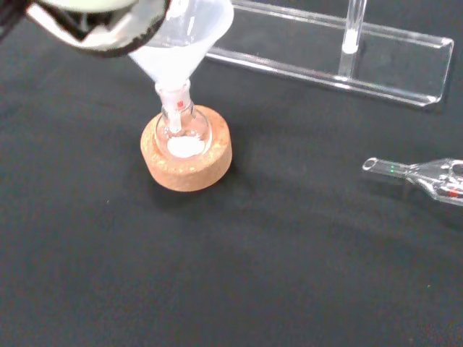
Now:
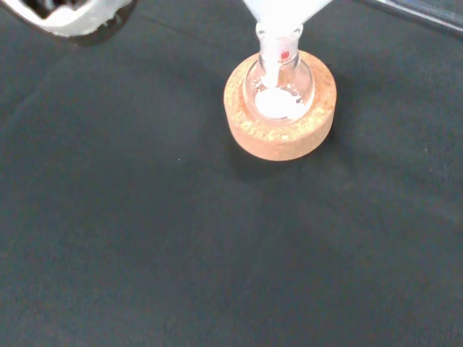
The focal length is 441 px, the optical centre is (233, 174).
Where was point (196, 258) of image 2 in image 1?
[127, 278]
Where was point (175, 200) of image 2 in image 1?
[106, 234]
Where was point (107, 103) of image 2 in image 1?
[42, 165]
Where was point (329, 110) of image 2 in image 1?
[225, 145]
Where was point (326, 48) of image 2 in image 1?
[222, 105]
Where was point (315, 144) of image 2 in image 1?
[219, 174]
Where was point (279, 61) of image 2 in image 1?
[177, 109]
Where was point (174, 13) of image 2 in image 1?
[97, 90]
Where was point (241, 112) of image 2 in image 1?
[155, 154]
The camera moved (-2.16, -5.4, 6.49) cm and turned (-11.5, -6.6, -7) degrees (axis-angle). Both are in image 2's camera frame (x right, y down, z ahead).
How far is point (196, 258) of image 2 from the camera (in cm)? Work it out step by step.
Match in image 1: (127, 278)
Lens distortion: small
With the camera's turn undone = (127, 278) rotated by (11.5, 6.6, 7) degrees = (175, 177)
Parallax in y = 177 - 258 = -81 px
Pixels from centre = 177 - 174 = 3 px
Depth = (focal length × move down - pixels from centre × move ahead) / parallax = (441 × (-5.4) - 3 × 6.49) / (-81) = (-2381.4 - 19.47) / (-81) = -2400.87 / (-81) = 29.6 cm
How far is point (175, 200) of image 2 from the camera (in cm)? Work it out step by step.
Match in image 1: (106, 234)
Lens distortion: small
With the camera's turn undone = (106, 234) rotated by (11.5, 6.6, 7) degrees = (159, 132)
Parallax in y = 132 - 200 = -68 px
Pixels from centre = 132 - 174 = -42 px
Depth = (focal length × move down - pixels from centre × move ahead) / parallax = (441 × (-5.4) - (-42) × 6.49) / (-68) = (-2381.4 - (-272.58)) / (-68) = -2108.82 / (-68) = 31.0 cm
